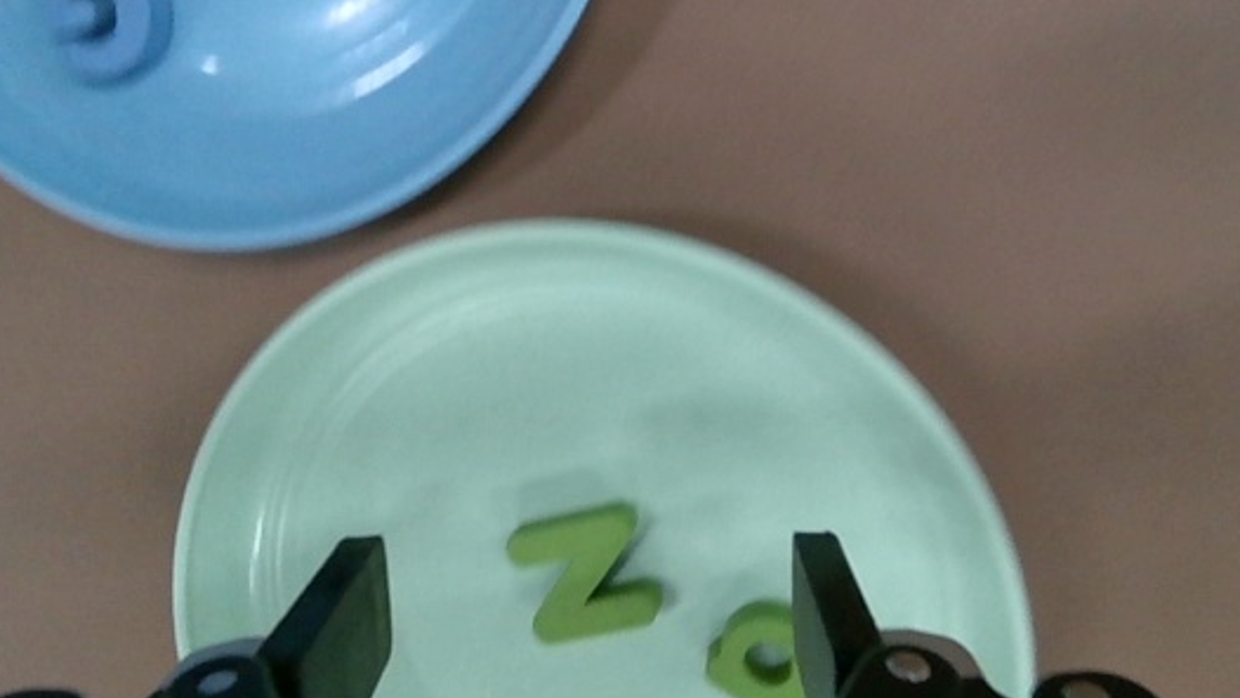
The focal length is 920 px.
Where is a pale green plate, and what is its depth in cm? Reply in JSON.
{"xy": [508, 376], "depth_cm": 22.4}
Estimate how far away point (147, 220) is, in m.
0.210
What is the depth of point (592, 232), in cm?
19.7
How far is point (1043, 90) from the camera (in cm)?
20.1
